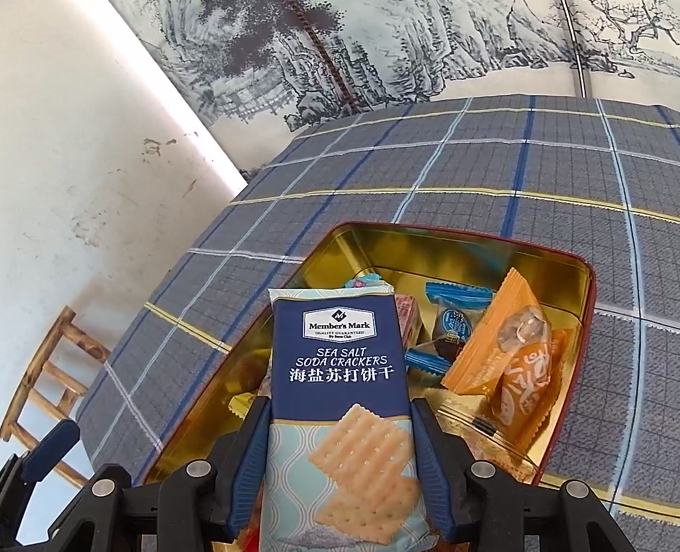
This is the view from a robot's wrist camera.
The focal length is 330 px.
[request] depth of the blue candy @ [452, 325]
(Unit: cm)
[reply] 17.3
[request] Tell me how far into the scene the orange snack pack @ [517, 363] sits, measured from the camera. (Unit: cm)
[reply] 13.0
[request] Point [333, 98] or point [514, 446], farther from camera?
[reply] point [333, 98]
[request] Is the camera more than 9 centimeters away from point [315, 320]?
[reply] yep
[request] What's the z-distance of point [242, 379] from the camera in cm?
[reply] 20.1
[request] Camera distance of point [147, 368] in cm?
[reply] 32.4
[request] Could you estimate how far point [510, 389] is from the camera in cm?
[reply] 12.8
